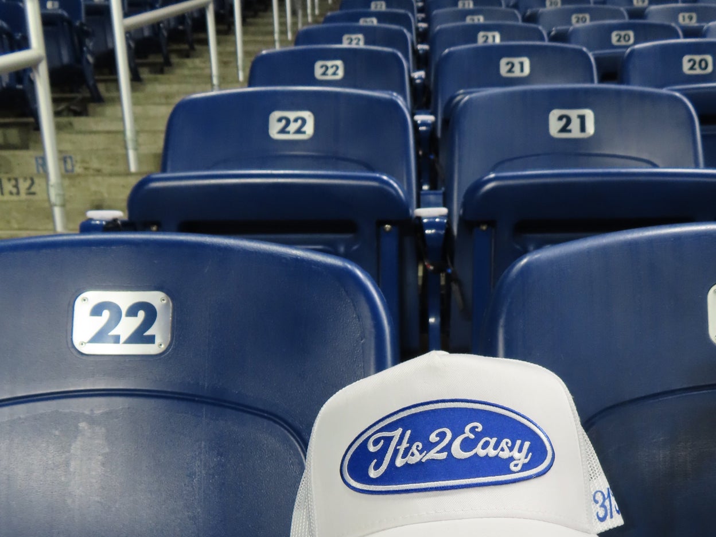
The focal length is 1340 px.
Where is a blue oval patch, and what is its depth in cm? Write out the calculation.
Pixel: (446, 448)
Edges: (343, 458), (549, 439)
Apparent size = sqrt((549 - 343)^2 + (458 - 439)^2) = 207 px
Physical size ≈ 12.3 cm
Distance from the camera = focal length * physical size / apparent size = 1340 * 12.3 / 207 = 79.6 cm
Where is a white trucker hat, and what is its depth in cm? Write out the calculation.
Pixel: (449, 483)
Edges: (295, 503), (599, 463)
Apparent size = sqrt((599 - 295)^2 + (503 - 463)^2) = 307 px
Physical size ≈ 18.2 cm
Distance from the camera = focal length * physical size / apparent size = 1340 * 18.2 / 307 = 79.4 cm
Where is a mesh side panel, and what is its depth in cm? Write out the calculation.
Pixel: (595, 482)
Edges: (568, 393), (609, 529)
Apparent size = sqrt((609 - 568)^2 + (529 - 393)^2) = 142 px
Physical size ≈ 8.8 cm
Distance from the camera = focal length * physical size / apparent size = 1340 * 8.8 / 142 = 83.0 cm
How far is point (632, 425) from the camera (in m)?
1.021
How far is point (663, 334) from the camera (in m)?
1.019
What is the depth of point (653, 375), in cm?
102.0
